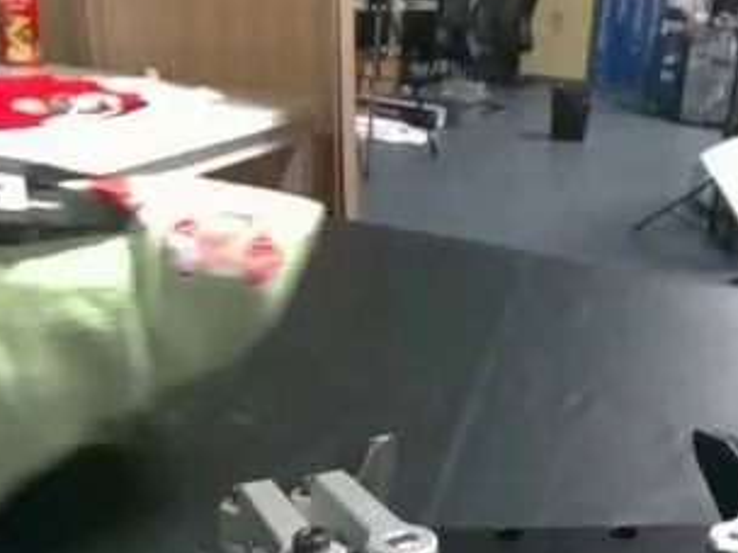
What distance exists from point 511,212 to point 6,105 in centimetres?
270.5

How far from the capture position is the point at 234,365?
47.5 cm

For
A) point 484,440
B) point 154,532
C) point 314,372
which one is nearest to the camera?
point 154,532

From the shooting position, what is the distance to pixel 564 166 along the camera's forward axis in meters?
4.373

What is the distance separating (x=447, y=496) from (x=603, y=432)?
0.097 m

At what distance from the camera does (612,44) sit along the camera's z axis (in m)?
6.701

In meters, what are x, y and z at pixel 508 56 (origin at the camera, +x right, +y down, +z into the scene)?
(1.190, -1.862, 6.654)

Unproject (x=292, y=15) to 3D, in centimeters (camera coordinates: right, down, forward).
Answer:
(-14.0, -50.2, 157.7)

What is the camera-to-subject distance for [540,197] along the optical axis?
3776mm

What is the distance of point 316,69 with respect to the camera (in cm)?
160.4

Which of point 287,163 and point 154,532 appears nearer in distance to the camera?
point 154,532

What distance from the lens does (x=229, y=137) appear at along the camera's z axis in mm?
1135

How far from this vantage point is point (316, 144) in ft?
4.501

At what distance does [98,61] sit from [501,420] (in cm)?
148.5

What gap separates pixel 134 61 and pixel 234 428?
4.620 ft

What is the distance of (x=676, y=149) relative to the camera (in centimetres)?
488.5

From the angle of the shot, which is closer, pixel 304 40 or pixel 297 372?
pixel 297 372

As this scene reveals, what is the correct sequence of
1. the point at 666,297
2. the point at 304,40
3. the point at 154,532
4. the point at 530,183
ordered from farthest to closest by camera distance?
the point at 530,183 > the point at 304,40 > the point at 666,297 > the point at 154,532

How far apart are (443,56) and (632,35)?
1.758 meters

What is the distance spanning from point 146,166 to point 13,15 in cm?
71.6

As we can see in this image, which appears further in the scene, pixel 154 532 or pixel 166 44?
pixel 166 44

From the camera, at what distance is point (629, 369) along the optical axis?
1.527 ft

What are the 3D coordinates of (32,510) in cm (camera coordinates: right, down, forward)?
(-13.7, 9.7, 36.2)
